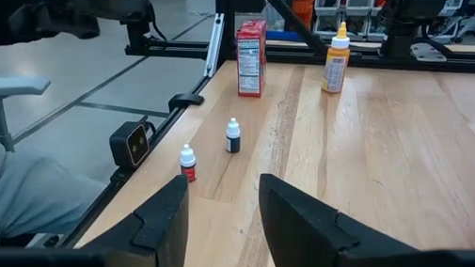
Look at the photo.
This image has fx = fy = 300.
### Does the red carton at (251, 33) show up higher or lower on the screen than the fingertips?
Higher

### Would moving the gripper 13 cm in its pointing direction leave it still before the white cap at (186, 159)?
Yes

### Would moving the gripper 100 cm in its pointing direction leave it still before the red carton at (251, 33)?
No

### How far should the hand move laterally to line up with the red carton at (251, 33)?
Right: 8.5 cm

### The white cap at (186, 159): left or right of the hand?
Left

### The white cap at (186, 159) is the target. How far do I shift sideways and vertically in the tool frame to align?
Left: 1.8 cm, down: 9.8 cm

